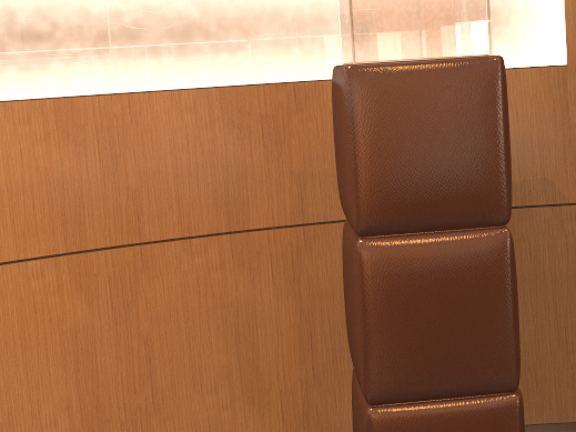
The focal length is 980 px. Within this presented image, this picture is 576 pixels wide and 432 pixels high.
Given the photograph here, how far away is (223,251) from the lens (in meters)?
3.52

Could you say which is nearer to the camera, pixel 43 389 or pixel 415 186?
pixel 415 186

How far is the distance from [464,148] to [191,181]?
111 centimetres

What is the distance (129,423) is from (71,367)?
290 mm

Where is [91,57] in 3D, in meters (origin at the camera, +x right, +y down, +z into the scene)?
(-0.65, -0.53, 3.30)

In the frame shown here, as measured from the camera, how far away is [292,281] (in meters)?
3.59

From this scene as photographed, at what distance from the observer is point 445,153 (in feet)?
8.93

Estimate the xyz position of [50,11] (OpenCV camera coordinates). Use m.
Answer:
(-0.77, -0.66, 3.23)

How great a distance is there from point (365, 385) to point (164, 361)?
0.93 metres

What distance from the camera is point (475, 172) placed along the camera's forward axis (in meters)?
2.74

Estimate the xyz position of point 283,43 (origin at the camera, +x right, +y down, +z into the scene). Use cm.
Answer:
(-2, -61, 347)

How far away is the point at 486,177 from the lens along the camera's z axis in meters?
2.74

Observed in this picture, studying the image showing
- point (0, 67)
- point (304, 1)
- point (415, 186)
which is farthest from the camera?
point (304, 1)

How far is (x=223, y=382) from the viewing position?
358 centimetres

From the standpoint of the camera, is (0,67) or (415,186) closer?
(415,186)

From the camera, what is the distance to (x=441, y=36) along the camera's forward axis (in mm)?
2719

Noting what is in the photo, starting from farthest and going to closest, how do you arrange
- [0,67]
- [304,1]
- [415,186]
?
[304,1] → [0,67] → [415,186]

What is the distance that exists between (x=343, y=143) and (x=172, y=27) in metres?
0.93

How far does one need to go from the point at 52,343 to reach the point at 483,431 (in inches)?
56.5

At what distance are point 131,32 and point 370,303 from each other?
127 centimetres

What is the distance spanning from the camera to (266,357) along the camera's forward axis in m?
3.61

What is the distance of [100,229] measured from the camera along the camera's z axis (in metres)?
3.37
